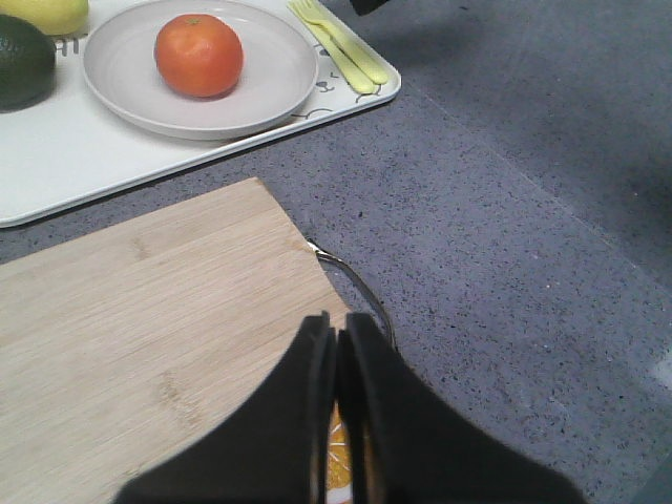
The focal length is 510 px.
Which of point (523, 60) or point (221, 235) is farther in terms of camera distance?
point (523, 60)

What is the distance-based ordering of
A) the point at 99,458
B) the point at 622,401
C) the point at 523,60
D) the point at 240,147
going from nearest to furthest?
the point at 99,458 → the point at 622,401 → the point at 240,147 → the point at 523,60

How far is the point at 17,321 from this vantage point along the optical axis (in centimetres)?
29.1

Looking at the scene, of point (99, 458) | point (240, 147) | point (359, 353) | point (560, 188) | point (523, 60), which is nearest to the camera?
point (359, 353)

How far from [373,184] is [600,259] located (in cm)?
18.5

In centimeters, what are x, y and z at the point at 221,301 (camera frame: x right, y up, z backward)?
(-7.1, -4.5, -31.7)

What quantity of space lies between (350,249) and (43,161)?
0.237m

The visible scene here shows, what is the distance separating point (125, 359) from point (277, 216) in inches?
5.34

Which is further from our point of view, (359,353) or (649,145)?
(649,145)

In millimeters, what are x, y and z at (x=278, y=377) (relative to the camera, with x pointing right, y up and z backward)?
(-10, -26, -91)

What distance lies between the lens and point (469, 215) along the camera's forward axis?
413 mm

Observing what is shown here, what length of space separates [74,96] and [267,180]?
183 millimetres

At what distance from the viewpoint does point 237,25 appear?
532mm

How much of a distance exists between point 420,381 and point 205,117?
39.2 cm

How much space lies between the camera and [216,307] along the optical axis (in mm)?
314

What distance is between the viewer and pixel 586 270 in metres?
0.392

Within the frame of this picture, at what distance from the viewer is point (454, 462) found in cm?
6.4

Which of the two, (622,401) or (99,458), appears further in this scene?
(622,401)

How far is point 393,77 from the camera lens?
50.6 cm

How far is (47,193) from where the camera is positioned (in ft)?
1.205

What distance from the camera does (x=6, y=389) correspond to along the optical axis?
0.268 m

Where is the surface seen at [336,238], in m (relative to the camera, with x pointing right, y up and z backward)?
(0.000, -0.007, -0.380)

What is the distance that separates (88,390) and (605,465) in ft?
0.955
